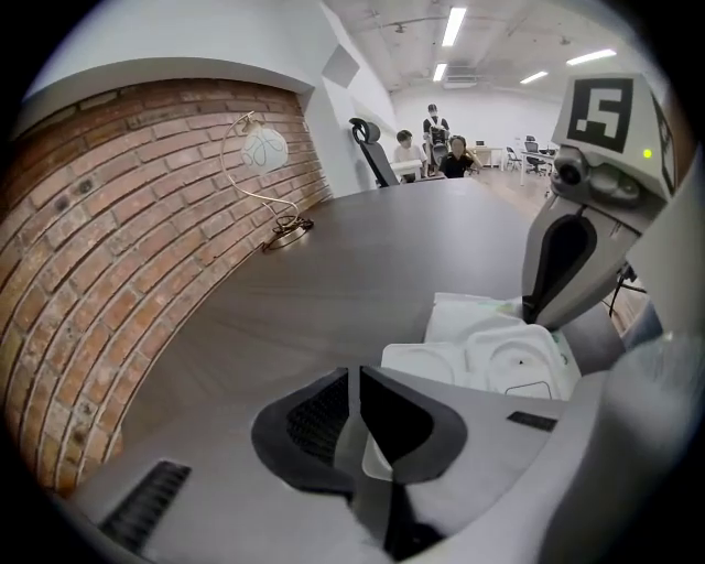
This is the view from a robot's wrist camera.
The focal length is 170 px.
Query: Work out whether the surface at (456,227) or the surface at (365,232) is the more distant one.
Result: surface at (365,232)
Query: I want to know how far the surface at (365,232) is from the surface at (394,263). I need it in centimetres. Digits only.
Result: 16.1
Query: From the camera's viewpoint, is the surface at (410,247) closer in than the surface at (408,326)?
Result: No
